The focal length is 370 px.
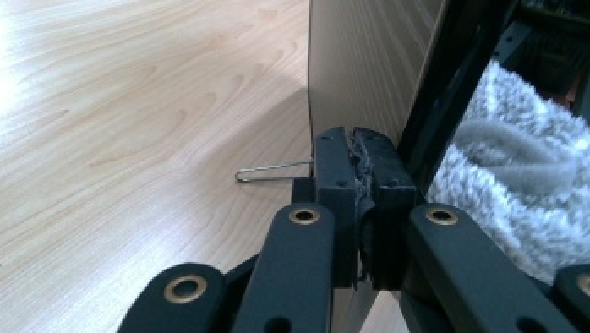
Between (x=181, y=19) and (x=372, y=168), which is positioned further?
(x=181, y=19)

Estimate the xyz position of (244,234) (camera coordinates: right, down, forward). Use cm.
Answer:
(-4.0, 5.3, 29.5)

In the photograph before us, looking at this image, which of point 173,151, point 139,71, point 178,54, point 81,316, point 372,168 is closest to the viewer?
point 372,168

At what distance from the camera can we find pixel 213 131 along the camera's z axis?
35.1 cm

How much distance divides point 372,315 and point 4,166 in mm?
292

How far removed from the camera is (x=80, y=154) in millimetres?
294

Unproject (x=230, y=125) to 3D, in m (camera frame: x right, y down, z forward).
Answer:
(-0.062, -0.040, 0.362)

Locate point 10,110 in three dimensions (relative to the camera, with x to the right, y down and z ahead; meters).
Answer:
(-0.225, -0.044, 0.299)

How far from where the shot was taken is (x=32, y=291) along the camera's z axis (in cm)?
23.0

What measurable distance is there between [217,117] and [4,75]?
0.178 meters

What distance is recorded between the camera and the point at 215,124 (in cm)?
35.8

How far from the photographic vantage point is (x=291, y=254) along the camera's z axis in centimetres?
6.4

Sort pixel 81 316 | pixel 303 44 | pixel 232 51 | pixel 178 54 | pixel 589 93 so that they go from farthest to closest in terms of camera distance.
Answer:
pixel 303 44 → pixel 232 51 → pixel 178 54 → pixel 81 316 → pixel 589 93

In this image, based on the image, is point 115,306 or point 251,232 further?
point 251,232

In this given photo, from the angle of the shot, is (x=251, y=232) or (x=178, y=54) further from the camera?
(x=178, y=54)

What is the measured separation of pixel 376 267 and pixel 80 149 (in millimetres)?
286

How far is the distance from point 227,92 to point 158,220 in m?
0.165

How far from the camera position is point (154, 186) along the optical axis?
296 millimetres

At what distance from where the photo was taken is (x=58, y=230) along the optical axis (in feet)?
0.835

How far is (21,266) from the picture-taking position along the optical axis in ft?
0.773

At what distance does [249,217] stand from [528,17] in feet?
0.762

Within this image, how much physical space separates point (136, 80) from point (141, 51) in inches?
1.86

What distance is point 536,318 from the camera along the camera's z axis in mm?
48
